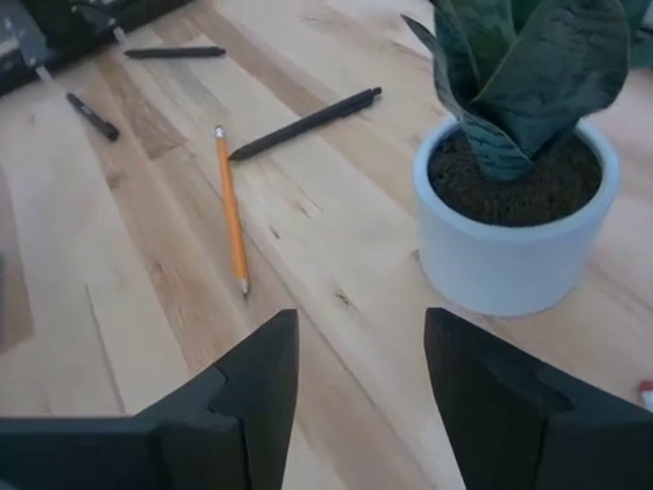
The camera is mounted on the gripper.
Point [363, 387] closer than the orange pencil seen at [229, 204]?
Yes

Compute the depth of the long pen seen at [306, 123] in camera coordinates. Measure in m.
That's 0.384 m.

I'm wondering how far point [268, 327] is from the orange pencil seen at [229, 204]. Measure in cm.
The distance is about 26.3 cm.

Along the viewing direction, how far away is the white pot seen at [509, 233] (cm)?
Depth: 19.6 cm.

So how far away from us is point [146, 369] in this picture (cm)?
The camera is 27.8 cm from point [146, 369].

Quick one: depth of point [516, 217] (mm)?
205 mm, roughly.

